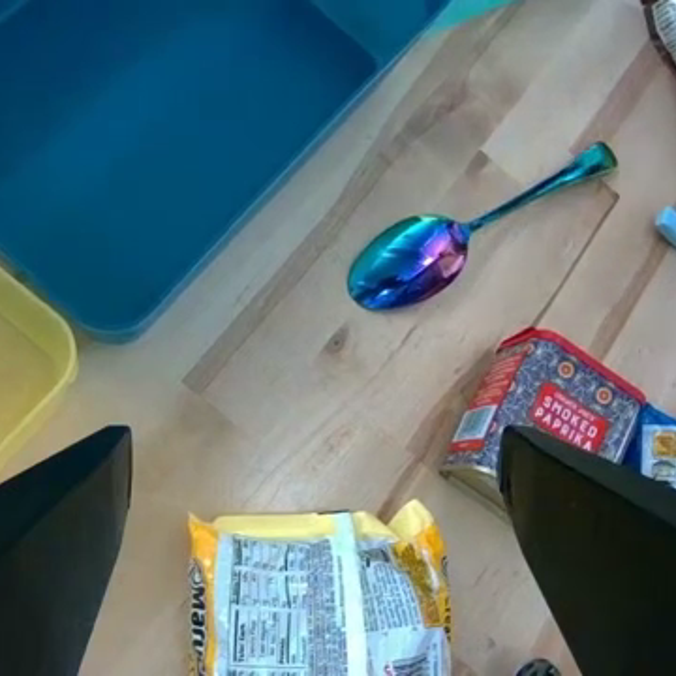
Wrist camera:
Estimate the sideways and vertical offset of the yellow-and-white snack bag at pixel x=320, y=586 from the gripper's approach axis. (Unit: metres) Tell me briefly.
Go 0.013 m to the right and 0.124 m down.
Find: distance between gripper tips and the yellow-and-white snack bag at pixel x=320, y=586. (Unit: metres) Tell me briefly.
Distance is 0.163 m.
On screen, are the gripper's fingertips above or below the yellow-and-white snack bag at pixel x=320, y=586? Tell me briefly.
In the photo, the gripper's fingertips are above the yellow-and-white snack bag at pixel x=320, y=586.
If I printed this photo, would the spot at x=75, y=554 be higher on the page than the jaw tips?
No.
